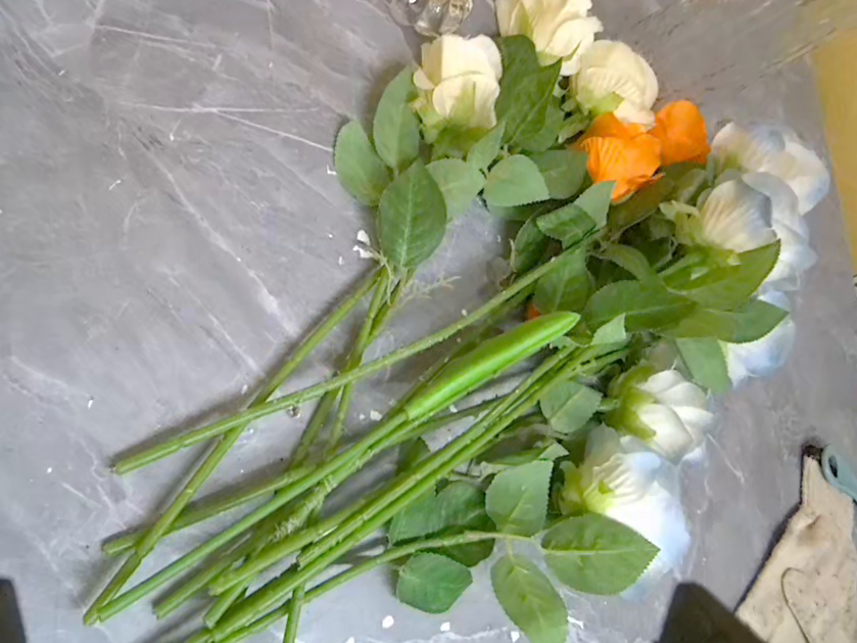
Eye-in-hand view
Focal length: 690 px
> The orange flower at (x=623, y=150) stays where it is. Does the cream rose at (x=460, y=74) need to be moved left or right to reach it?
Right.
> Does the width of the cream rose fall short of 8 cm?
Yes.
